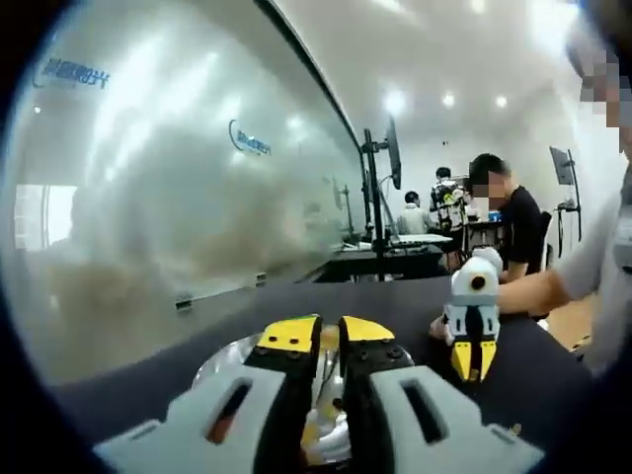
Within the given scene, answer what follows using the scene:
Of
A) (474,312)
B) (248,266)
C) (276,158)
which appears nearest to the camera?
(474,312)

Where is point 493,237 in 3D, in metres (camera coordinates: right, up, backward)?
(2.743, -0.141, -2.504)

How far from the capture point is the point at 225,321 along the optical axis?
1.544 feet

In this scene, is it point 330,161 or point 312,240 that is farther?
point 330,161

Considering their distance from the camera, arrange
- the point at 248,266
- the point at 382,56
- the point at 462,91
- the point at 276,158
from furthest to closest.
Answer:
the point at 462,91 → the point at 382,56 → the point at 276,158 → the point at 248,266

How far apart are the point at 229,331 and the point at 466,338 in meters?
0.478

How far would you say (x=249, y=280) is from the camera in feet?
2.204

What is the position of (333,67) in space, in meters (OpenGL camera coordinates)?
(0.113, 1.581, -1.602)

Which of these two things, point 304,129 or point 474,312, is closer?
point 474,312

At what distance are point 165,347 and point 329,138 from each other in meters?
1.888

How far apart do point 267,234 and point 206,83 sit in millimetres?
592

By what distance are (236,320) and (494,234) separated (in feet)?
11.822

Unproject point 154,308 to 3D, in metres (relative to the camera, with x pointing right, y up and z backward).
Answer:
(-0.350, -0.167, -0.307)

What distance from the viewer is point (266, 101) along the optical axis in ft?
2.540

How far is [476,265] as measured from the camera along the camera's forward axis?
0.767 feet

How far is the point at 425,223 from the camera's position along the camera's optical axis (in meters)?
2.703

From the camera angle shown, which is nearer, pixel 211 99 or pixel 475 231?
pixel 211 99

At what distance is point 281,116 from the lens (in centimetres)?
92.4

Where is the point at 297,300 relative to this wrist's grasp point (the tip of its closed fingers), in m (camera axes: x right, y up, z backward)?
(-0.074, -0.178, -0.510)

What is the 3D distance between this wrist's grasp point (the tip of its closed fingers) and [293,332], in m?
0.035

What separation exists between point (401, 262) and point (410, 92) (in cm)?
216.6

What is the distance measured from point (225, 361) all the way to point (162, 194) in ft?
1.231

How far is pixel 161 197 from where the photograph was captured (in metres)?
0.354

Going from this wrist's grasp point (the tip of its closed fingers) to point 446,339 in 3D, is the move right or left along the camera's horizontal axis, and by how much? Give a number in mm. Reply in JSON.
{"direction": "right", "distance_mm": 171}

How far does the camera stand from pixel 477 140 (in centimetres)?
287.4

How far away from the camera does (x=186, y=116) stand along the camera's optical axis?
1.291ft

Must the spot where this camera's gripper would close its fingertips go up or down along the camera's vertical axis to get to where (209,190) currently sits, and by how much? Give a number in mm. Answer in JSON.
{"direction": "up", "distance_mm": 155}
